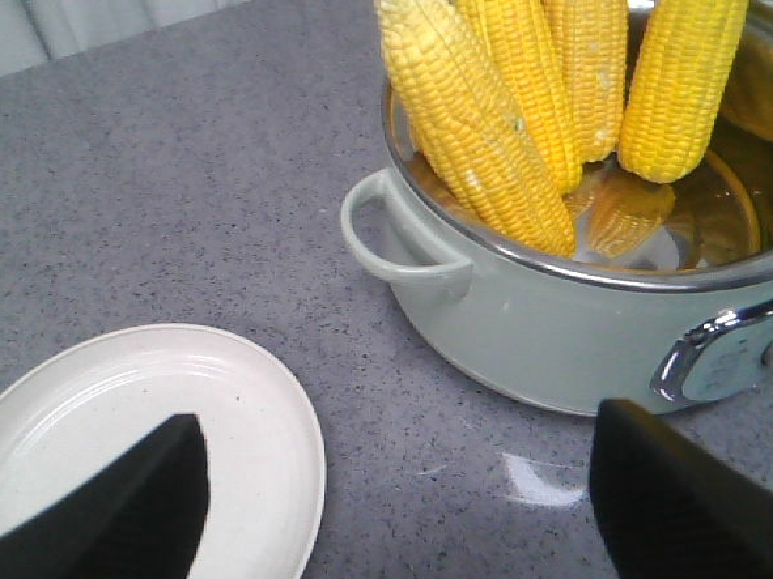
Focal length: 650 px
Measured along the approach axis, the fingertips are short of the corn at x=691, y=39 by 26.0cm.
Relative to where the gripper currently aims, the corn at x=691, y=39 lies 15.7cm to the right and 6.6cm up.
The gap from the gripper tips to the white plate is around 30.8cm.
